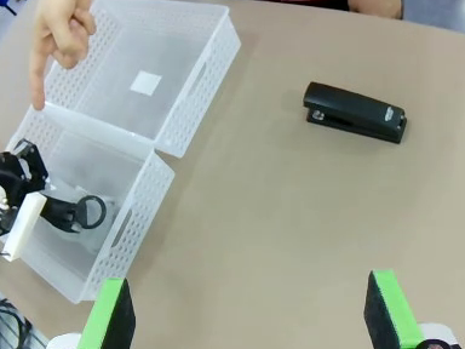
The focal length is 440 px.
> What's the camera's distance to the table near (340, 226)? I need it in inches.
About 19 in.
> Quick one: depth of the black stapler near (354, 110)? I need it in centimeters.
About 47 cm.
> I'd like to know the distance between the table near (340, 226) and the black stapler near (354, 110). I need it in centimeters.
About 13 cm.
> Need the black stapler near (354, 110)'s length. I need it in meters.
About 0.12 m.
